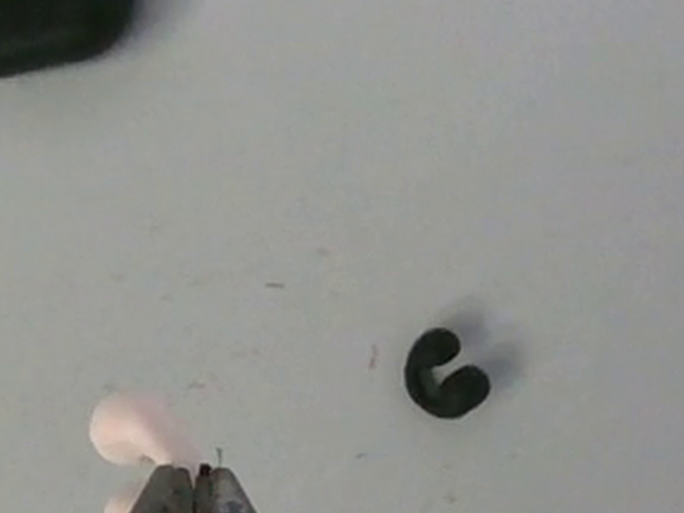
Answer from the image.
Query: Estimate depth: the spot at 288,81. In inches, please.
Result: 12.9 inches.
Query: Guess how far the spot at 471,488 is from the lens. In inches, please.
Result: 12.5 inches.
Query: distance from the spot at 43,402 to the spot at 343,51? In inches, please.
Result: 5.8 inches.
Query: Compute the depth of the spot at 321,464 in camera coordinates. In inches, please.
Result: 12.6 inches.
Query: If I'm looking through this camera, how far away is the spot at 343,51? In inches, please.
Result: 12.9 inches.
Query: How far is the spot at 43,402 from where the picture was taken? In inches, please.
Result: 12.7 inches.
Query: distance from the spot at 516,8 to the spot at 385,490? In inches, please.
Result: 6.0 inches.
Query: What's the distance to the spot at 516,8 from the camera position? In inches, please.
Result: 12.9 inches.
